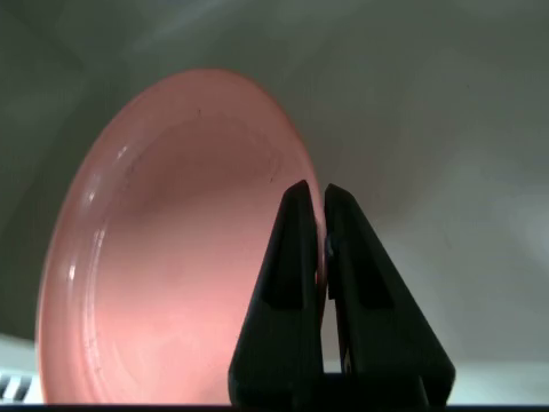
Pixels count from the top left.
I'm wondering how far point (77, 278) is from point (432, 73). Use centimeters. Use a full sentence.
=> Taking depth into account, point (432, 73) and point (77, 278) are 21.5 cm apart.
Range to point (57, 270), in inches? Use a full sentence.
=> The camera is separated from point (57, 270) by 7.4 in.
